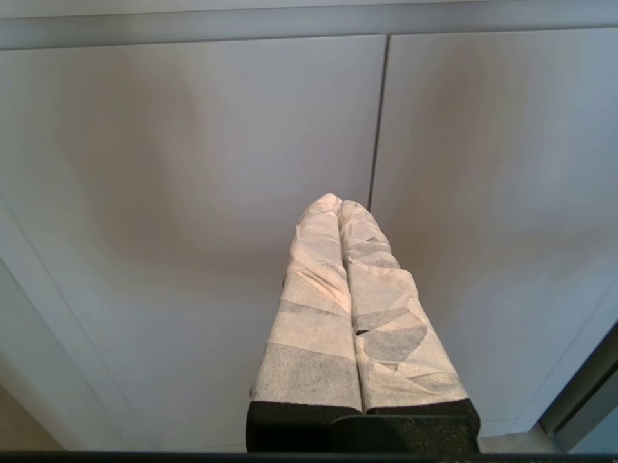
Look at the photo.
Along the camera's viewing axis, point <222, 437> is 1049 millimeters out.
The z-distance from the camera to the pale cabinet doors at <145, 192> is 523 millimeters.
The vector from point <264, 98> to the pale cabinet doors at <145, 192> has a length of 192 millimeters.
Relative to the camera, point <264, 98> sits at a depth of 459 millimeters.
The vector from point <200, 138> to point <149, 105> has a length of 63 millimeters.
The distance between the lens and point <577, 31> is 454 millimeters.
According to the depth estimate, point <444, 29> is 441 millimeters from the camera.
